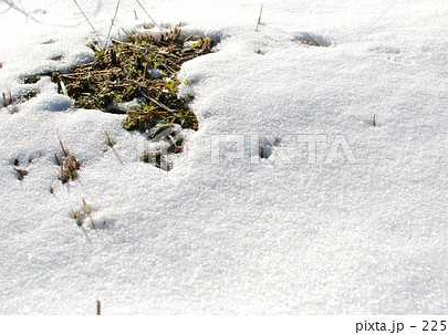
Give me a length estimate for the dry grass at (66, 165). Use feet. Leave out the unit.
0.4
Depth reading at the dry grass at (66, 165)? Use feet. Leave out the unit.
4.2
